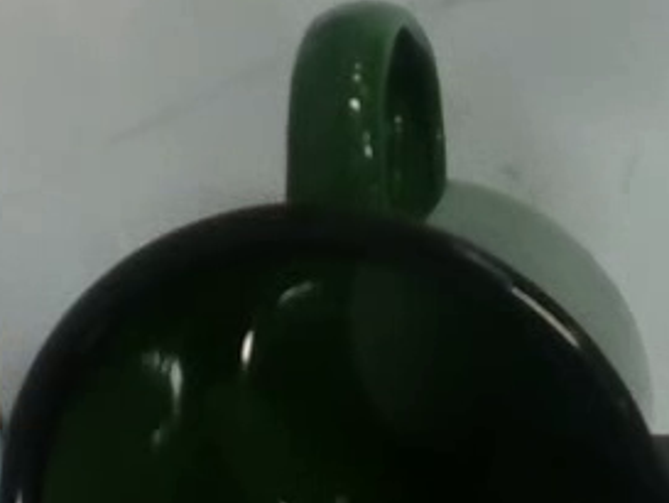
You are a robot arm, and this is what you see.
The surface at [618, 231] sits 0.313 metres from the camera.
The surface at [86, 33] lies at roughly 0.330 metres from the camera.
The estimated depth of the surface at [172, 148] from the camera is 0.329 metres.
